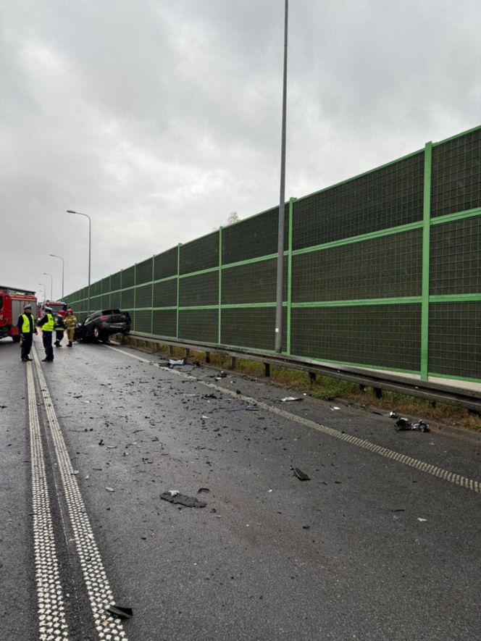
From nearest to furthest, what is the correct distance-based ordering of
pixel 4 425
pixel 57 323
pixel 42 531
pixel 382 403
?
pixel 42 531, pixel 4 425, pixel 382 403, pixel 57 323

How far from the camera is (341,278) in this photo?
29.8 ft

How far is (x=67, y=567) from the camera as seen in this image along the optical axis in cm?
235

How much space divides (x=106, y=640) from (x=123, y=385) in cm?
741

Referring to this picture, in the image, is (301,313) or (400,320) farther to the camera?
(301,313)

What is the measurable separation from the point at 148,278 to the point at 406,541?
22194 mm

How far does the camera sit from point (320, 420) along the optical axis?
5.93 m

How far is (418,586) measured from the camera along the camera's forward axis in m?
2.22

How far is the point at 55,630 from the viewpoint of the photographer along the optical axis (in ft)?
6.15

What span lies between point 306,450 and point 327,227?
646 centimetres

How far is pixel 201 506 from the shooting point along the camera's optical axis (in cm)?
318

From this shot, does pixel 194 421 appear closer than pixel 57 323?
Yes

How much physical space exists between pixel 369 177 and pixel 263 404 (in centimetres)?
552

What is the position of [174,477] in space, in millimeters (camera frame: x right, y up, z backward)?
(-654, -1550, -3754)

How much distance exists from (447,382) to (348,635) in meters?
5.95

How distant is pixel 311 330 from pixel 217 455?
617 cm

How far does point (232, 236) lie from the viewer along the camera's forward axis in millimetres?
13914

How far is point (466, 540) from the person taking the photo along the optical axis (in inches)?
106

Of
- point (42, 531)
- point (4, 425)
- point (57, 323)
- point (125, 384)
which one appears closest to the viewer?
point (42, 531)

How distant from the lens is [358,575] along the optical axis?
2311 millimetres

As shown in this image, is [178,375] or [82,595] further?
[178,375]

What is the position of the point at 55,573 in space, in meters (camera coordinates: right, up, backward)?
(-1.12, -1.53, -2.30)

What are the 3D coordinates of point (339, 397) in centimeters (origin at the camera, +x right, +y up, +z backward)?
(197, -155, -759)
